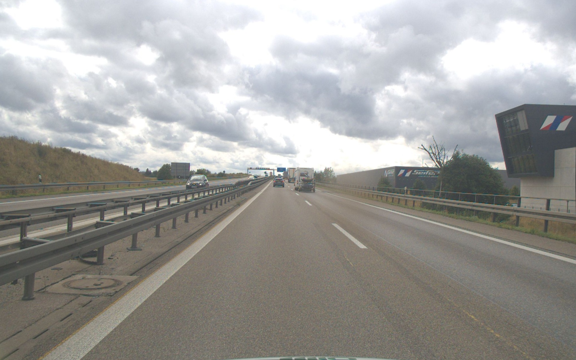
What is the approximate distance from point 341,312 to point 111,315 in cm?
255

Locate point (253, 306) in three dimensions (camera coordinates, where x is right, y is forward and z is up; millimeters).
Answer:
(-467, 5827, -1484)

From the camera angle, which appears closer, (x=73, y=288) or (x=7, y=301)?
(x=7, y=301)

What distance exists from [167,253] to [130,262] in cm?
125

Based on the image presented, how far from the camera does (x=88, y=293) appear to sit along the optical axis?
6388 mm

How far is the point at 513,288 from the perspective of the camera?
22.7ft

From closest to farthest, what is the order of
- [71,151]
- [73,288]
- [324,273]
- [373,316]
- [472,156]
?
[373,316] → [73,288] → [324,273] → [472,156] → [71,151]

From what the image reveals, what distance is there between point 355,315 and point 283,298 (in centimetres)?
113

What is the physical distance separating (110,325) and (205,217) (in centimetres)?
1357

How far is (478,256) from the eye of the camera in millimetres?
9810

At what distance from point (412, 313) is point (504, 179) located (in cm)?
3241

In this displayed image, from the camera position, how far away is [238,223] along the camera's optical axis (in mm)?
16402

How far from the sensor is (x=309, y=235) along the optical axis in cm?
1304

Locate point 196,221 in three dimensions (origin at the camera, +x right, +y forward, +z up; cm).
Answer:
(-336, 1690, -147)

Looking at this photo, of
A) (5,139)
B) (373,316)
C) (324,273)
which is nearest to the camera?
(373,316)

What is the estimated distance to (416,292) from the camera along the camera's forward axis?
6.61 m

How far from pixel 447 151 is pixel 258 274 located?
3049 centimetres

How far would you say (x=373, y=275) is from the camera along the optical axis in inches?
304

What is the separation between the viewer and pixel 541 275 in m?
7.93

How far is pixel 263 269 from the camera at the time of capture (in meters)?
8.20

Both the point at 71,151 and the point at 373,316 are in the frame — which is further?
the point at 71,151

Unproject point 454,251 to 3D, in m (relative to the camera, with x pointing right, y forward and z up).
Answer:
(3.50, 10.49, -1.54)

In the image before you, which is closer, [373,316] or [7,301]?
[373,316]
